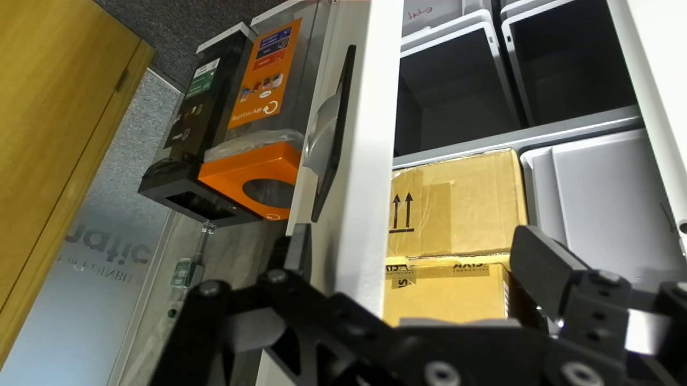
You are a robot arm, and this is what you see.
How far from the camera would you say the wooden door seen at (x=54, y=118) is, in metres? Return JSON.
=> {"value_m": 1.21}
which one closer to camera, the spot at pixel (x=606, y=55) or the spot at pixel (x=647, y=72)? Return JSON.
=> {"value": "spot at pixel (x=647, y=72)"}
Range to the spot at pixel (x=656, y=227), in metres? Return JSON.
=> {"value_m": 0.50}
